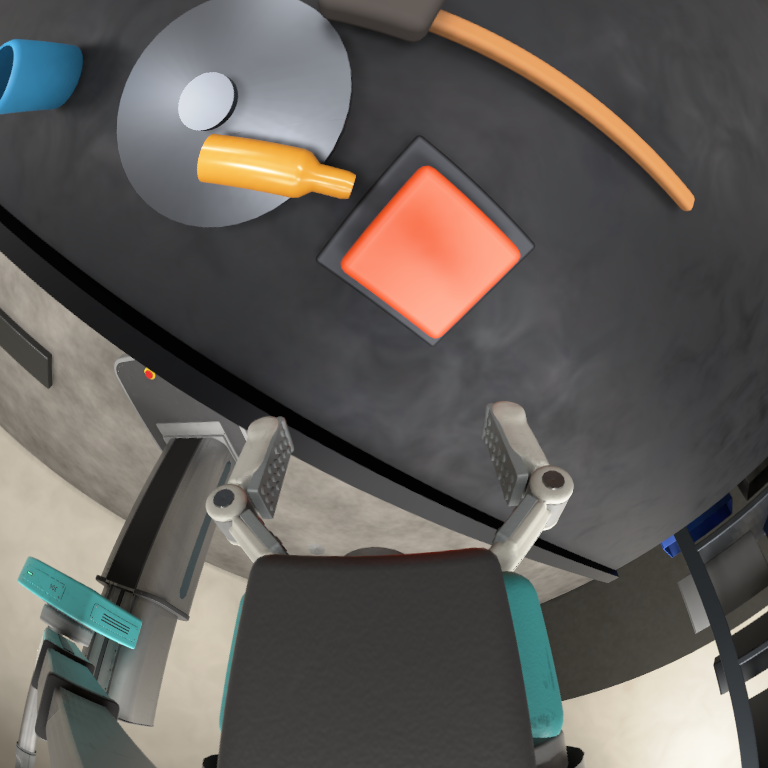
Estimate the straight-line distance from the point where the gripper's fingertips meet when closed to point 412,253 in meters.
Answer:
0.10

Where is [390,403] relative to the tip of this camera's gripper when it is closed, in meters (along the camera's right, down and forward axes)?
(0.005, 0.001, 0.152)

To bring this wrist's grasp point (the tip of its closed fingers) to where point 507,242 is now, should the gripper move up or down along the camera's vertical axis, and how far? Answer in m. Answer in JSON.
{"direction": "up", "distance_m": 0.091}

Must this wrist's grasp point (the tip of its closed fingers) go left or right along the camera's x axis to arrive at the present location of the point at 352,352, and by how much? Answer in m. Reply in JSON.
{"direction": "left", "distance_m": 0.023}

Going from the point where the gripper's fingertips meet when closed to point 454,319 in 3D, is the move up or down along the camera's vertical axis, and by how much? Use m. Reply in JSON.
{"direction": "up", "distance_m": 0.052}

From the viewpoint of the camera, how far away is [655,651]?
181.8 centimetres

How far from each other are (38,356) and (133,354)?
6.491 ft

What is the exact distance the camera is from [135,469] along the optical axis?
69.18 inches

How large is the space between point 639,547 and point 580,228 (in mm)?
664

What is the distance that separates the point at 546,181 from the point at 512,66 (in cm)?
7.6

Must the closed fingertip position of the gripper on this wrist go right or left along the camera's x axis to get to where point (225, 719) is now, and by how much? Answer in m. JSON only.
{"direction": "left", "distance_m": 0.017}

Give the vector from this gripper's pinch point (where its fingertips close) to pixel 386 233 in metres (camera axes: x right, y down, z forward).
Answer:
(0.001, -0.092, 0.043)

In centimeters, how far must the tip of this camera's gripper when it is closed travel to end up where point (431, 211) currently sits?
11.1

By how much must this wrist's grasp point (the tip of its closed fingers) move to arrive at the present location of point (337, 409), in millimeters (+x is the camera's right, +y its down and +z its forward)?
(-39, 6, 157)

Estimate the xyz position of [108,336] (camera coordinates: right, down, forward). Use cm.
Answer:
(-22.6, -3.9, 21.2)

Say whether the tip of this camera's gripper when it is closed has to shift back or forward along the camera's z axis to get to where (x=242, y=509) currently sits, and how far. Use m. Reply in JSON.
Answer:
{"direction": "back", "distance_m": 0.036}

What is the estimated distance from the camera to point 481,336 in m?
0.23

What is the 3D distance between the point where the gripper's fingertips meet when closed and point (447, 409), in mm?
164

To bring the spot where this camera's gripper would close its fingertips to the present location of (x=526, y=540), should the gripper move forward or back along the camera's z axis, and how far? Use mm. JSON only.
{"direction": "back", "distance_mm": 48}

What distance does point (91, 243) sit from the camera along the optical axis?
0.597 ft
